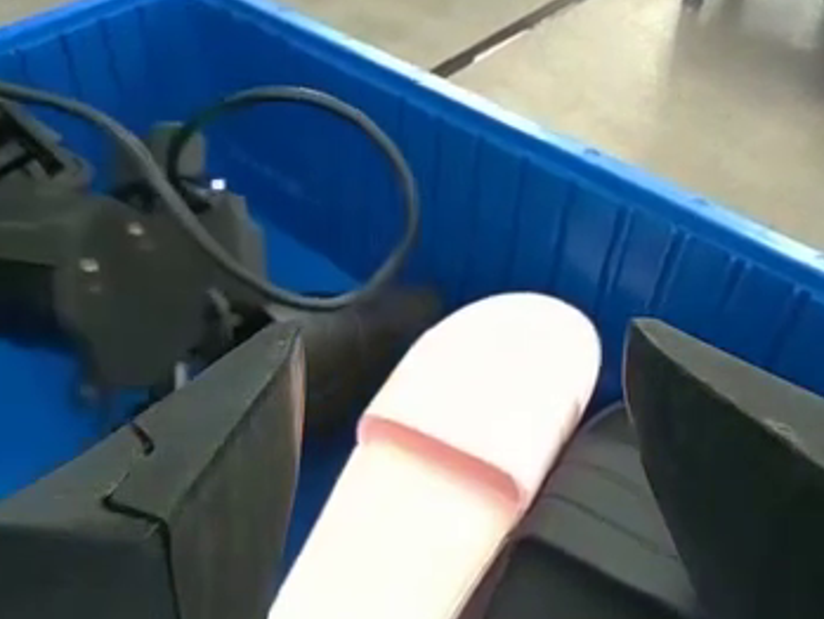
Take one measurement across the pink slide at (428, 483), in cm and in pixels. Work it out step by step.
Physical size ≈ 9.1 cm
Edge pixels: (355, 440), (509, 531)
Size in the image = √((509 - 355)² + (531 - 440)²) = 179 px
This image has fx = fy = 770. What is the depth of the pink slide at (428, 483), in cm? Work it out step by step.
Distance from the camera = focal length · physical size / size in the image = 770 · 9.1 / 179 = 39.1 cm
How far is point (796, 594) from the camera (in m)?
0.07
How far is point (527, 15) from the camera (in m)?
2.89
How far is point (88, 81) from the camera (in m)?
0.58
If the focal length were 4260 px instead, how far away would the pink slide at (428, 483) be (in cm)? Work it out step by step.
Distance from the camera = focal length · physical size / size in the image = 4260 · 9.1 / 179 = 216.6 cm
